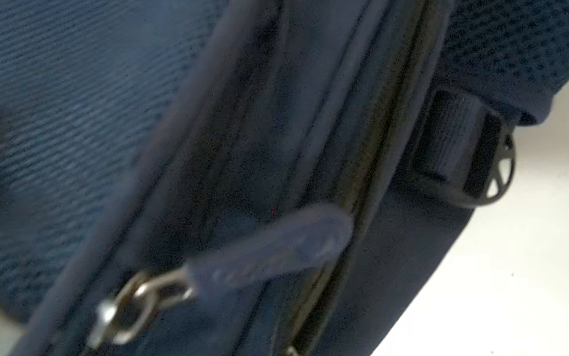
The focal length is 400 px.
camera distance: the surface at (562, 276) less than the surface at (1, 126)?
no
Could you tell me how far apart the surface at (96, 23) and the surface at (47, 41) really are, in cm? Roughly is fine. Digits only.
1
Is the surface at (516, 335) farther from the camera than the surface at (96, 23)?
yes
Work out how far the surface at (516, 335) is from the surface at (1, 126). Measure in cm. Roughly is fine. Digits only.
21
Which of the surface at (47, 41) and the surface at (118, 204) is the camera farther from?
surface at (47, 41)
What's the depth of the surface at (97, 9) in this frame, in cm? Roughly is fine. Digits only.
8
